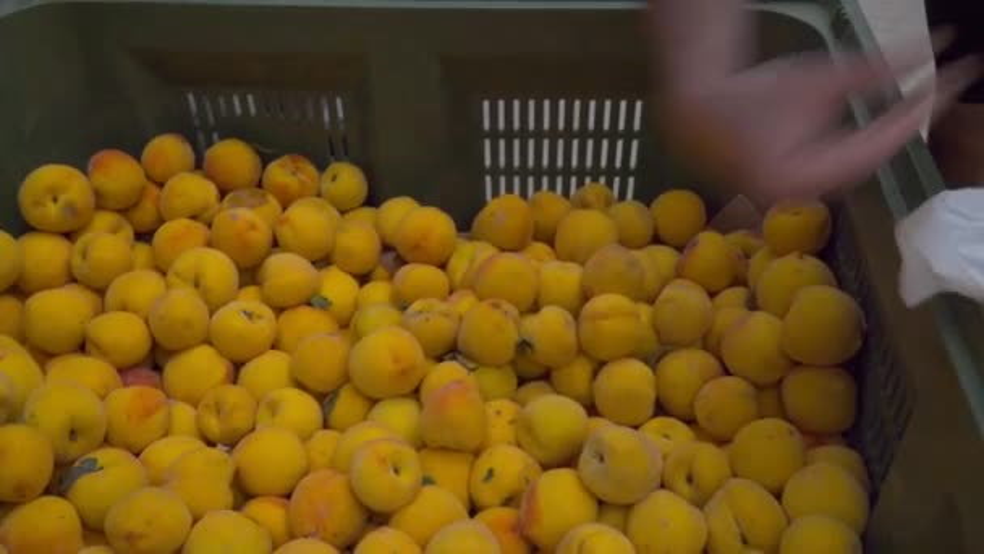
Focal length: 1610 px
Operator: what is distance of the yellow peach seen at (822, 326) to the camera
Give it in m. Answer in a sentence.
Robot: In camera coordinates, the yellow peach seen at (822, 326) has a depth of 1.274 meters.
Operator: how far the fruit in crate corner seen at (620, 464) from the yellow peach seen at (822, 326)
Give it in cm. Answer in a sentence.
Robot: The 3D distance between the fruit in crate corner seen at (620, 464) and the yellow peach seen at (822, 326) comes to 20.1 centimeters.
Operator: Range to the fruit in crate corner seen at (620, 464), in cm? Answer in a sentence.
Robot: The camera is separated from the fruit in crate corner seen at (620, 464) by 121.8 centimeters.
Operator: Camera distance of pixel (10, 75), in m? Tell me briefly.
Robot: The distance from the camera to pixel (10, 75) is 1.414 meters.
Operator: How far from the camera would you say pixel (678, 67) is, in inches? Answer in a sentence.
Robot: Relative to the camera, pixel (678, 67) sits at a depth of 39.6 inches.
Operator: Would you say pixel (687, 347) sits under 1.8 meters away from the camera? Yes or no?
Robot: yes
